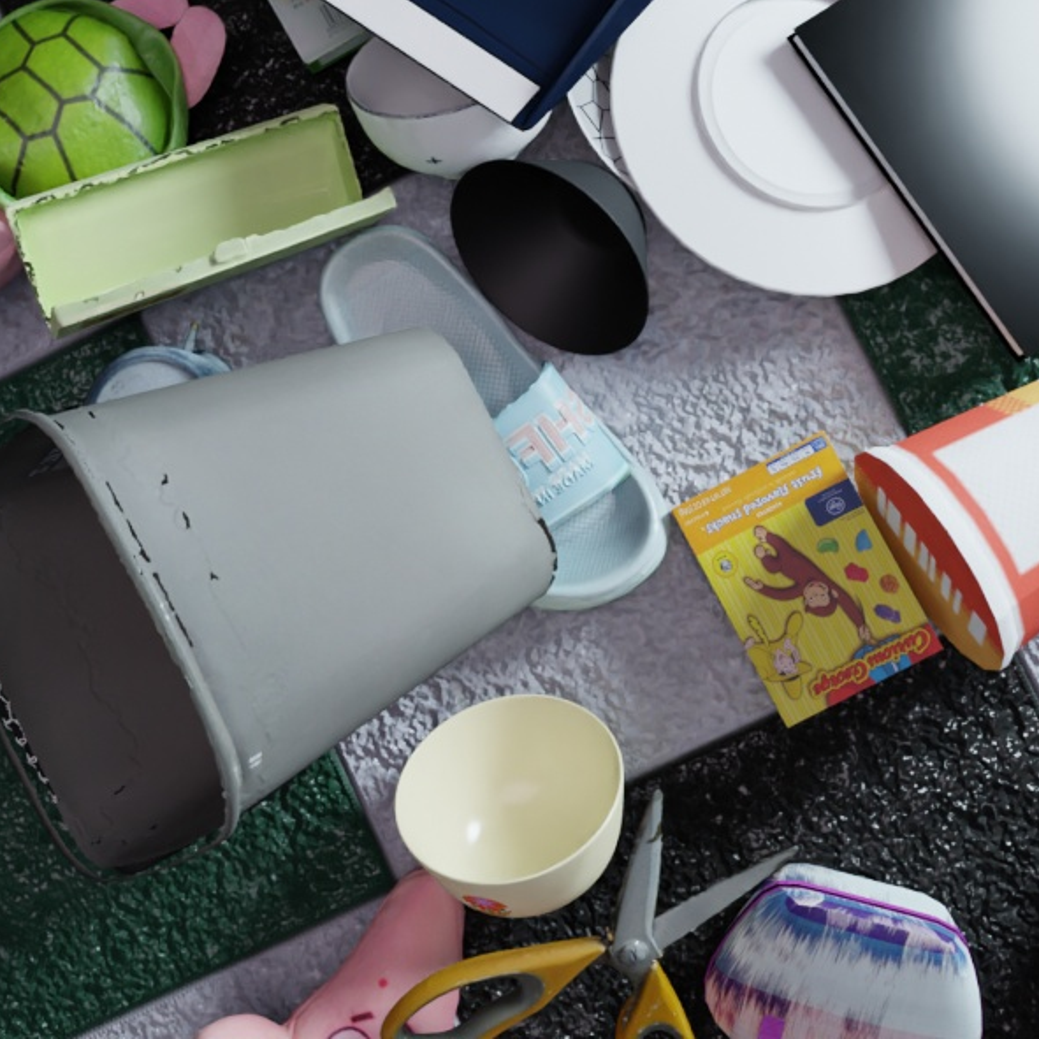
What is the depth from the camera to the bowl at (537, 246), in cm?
85.4
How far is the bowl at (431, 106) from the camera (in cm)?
86.2
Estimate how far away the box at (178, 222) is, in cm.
84.9
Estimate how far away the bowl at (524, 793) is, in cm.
83.3
